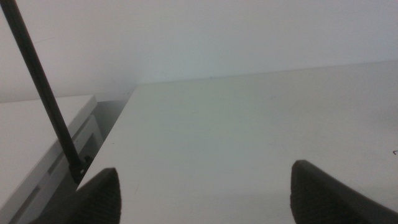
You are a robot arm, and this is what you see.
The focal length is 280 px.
- how far to the thin dark rod @ <43, 93> from the fingertips
In inches, please. Leave out the unit.
= 15.8
